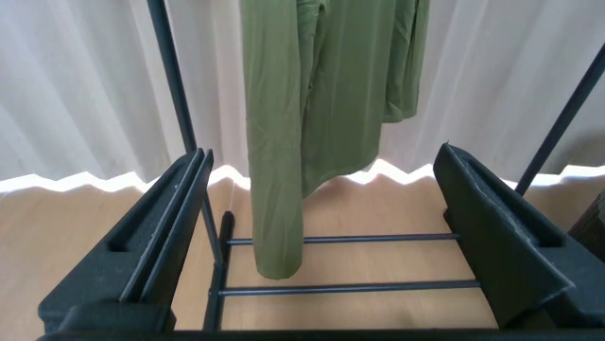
Compute the norm of the vector from pixel (198, 40) to pixel (15, 141). Use centimetres. Format: JSON
=> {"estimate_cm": 71.0}
What's the distance to pixel (17, 163) from the camera position in centimetres? Format: JSON
=> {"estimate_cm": 101.3}
Which has the larger depth value, pixel (169, 49) or pixel (15, 141)? Format: JSON
=> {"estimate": "pixel (15, 141)"}
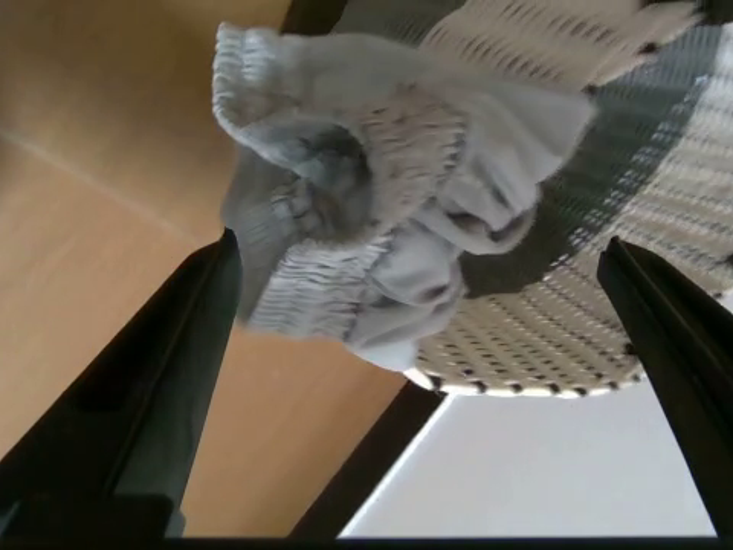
Compute the norm of the vector from pixel (526, 433) to pixel (490, 463). Use centimetres. Format: JSON
=> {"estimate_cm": 7.9}
What's the distance to pixel (104, 107) from the camera position in centimetres? Format: JSON
=> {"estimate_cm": 50.9}
Which has the larger depth value, pixel (359, 411) or pixel (490, 463)? Format: JSON
=> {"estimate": "pixel (359, 411)"}
